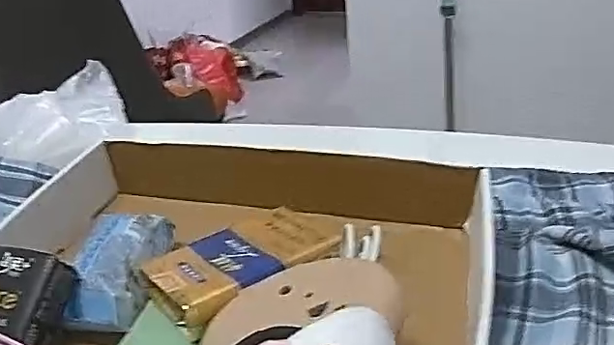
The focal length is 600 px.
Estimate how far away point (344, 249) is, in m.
0.282
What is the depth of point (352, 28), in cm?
135.6
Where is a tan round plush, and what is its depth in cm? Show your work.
Pixel: (299, 296)
Opposite edges: (207, 325), (401, 290)
Size in the image = sqrt((401 - 207)^2 + (325 - 290)^2) = 197 px
True size: about 7.7 cm
Depth = focal length * true size / size in the image = 600 * 7.7 / 197 = 23.5 cm
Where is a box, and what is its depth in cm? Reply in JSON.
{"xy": [433, 213], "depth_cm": 32.2}
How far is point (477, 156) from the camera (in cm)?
42.0
